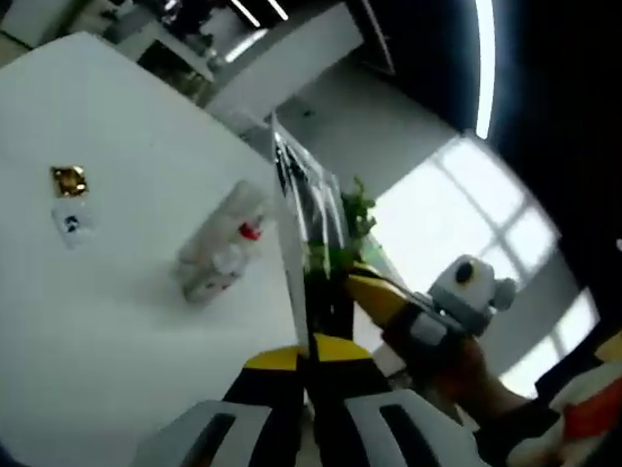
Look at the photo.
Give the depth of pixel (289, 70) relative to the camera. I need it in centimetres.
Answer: 248.7 centimetres.
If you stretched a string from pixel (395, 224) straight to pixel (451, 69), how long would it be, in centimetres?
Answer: 207.1 centimetres.
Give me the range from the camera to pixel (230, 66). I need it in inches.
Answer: 94.1 inches.
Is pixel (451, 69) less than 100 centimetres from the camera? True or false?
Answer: False.
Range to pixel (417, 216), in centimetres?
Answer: 239.6 centimetres.
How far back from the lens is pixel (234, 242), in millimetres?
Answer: 329 millimetres.
